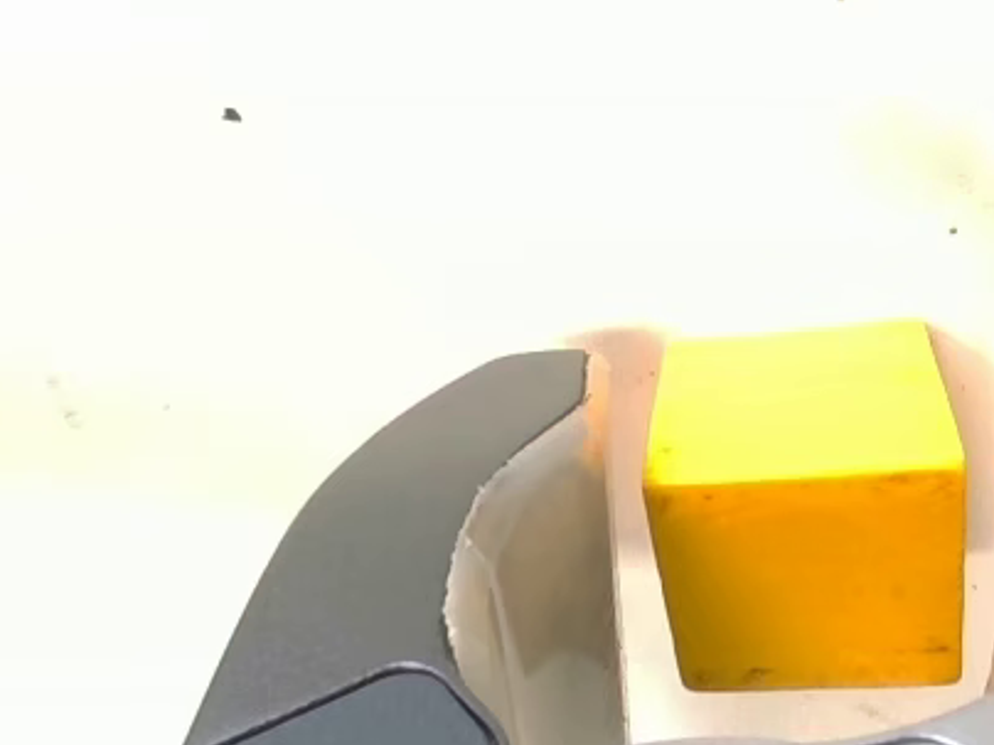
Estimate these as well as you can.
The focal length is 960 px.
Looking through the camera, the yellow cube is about 4.6 inches away.
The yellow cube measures 1.5 inches across.
